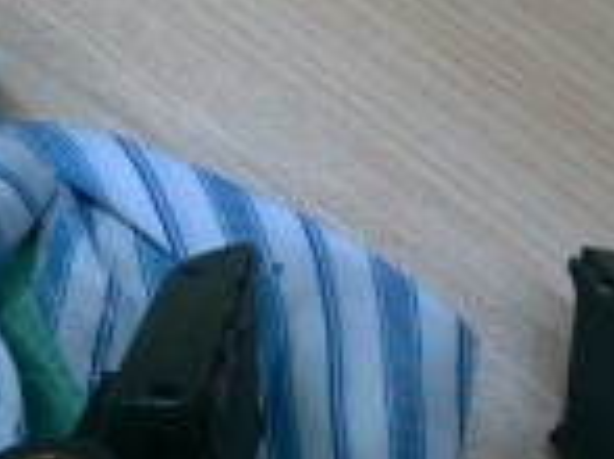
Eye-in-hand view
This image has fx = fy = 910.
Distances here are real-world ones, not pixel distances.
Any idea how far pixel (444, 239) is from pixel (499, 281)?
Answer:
Around 0.9 cm.
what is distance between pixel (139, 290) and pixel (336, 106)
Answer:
Around 4.3 cm.
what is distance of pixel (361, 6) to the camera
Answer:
Around 13.1 cm.
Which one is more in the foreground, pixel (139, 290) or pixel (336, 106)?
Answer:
Pixel (139, 290).
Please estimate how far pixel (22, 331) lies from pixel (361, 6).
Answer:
Around 6.7 cm.
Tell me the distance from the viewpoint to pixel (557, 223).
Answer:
Around 11.8 cm.
